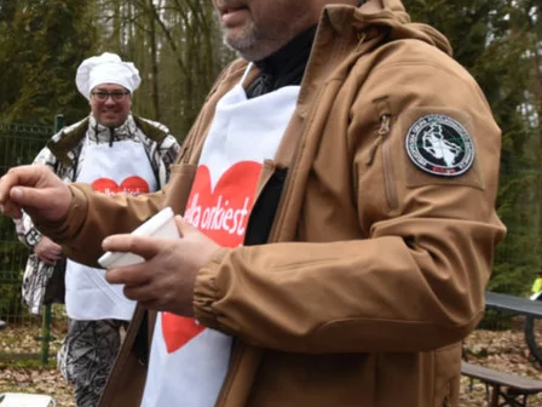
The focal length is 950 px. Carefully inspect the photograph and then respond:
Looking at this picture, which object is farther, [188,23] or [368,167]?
[188,23]

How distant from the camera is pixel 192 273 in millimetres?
1373

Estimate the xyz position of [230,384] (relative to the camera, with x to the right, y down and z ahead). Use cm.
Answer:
(-6, 28, 146)

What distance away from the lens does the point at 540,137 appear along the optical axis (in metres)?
21.5

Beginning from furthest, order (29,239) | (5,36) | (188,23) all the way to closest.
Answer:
(188,23) → (5,36) → (29,239)

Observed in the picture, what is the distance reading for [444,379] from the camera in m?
1.61

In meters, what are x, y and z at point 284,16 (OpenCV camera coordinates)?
(0.02, -0.33, 1.70)

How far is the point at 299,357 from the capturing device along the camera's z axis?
145 centimetres

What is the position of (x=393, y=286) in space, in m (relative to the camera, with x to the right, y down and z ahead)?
(0.16, 0.11, 1.30)

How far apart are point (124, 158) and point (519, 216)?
8.14m

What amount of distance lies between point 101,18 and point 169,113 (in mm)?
3004

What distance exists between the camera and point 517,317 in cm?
1212

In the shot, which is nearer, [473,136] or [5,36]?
[473,136]

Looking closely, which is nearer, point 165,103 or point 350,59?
point 350,59

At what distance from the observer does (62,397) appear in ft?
23.7

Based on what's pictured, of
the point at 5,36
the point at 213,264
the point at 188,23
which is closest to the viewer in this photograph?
the point at 213,264

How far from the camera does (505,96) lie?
1291 cm

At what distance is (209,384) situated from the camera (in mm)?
1523

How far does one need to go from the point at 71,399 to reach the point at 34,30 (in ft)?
18.7

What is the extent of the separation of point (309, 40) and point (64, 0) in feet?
33.8

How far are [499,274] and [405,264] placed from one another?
36.2 ft

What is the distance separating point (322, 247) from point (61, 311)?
7.89m

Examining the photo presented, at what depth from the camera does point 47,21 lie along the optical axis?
1136 cm
